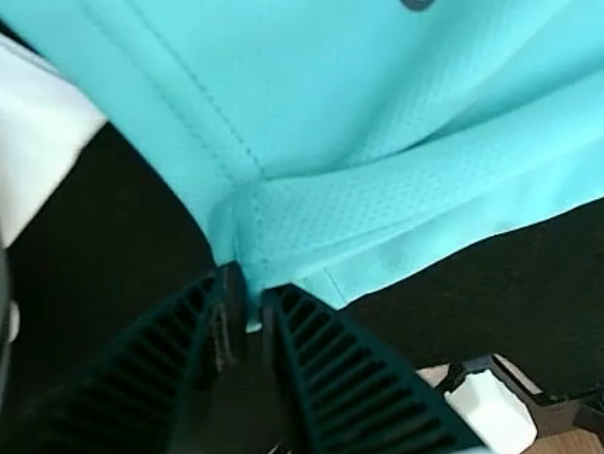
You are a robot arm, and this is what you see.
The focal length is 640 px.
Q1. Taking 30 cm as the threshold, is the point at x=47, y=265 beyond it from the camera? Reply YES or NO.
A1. NO.

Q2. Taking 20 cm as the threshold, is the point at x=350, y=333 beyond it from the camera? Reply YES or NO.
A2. NO.

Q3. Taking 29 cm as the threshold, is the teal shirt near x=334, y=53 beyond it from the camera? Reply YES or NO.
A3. NO.

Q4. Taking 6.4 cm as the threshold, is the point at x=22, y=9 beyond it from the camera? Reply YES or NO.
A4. YES.

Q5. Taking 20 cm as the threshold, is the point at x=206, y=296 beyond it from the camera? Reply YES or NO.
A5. NO.

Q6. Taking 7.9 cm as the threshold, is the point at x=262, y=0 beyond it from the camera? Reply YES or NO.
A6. YES.

